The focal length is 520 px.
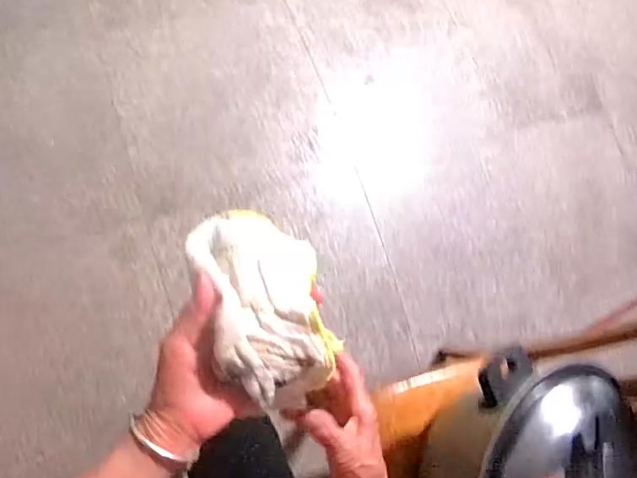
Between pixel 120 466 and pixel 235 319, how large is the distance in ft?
0.46

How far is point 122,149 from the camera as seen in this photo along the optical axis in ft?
4.35

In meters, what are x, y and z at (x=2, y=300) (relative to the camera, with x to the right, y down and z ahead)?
(-0.813, 0.156, 1.167)

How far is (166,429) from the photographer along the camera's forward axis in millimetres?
347

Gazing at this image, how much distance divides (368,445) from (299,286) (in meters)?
0.15

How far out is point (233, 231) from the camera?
402mm

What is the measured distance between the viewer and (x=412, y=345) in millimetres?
1443

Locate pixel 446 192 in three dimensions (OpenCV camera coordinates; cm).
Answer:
(40.1, -14.7, 159.0)

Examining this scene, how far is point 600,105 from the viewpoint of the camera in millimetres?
1867

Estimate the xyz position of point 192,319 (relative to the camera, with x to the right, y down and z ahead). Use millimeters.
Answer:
(-88, 56, 355)

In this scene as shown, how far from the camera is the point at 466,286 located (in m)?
1.53

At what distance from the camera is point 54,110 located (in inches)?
51.69

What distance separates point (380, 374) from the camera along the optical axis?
1.43m

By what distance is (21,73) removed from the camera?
1321 millimetres
